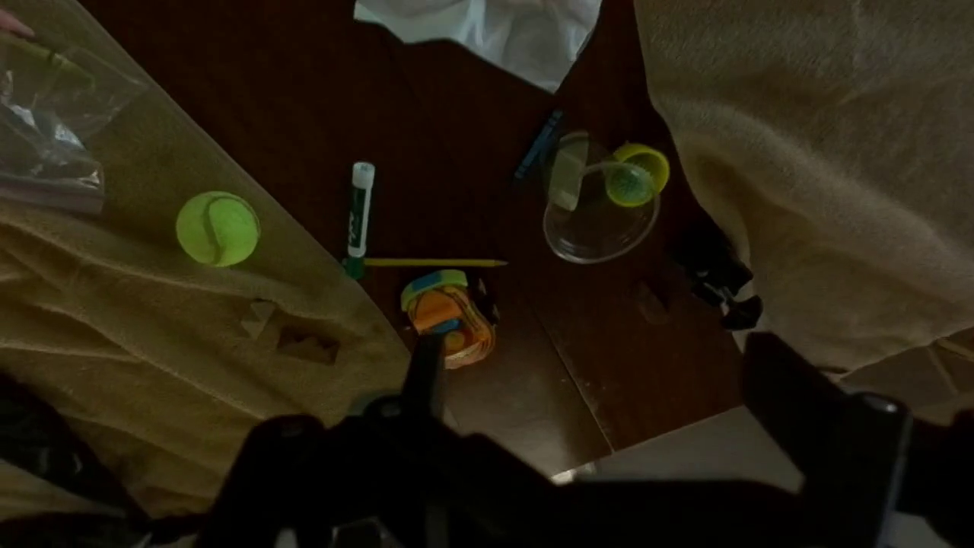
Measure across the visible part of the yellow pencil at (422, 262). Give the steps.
Actual size: about 14.9 cm
Edges: (364, 262), (507, 263)
Apparent size = sqrt((507 - 364)^2 + (263 - 262)^2) = 143 px
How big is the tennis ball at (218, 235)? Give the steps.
Actual size: about 6.1 cm
Edges: (218, 191), (218, 266)
Apparent size = 266 - 191 = 75 px
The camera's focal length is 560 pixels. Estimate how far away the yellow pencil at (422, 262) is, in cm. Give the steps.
Depth = focal length * actual size / apparent size = 560 * 14.9 / 143 = 58.3 cm
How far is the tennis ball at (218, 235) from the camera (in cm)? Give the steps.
Depth = focal length * actual size / apparent size = 560 * 6.1 / 75 = 45.5 cm
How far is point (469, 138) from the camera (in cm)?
50.0
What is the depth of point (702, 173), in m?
0.56
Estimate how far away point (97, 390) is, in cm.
61.0
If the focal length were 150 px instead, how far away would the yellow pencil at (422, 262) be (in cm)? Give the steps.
Depth = focal length * actual size / apparent size = 150 * 14.9 / 143 = 15.6 cm
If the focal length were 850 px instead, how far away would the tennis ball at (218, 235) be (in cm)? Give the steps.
Depth = focal length * actual size / apparent size = 850 * 6.1 / 75 = 69.1 cm
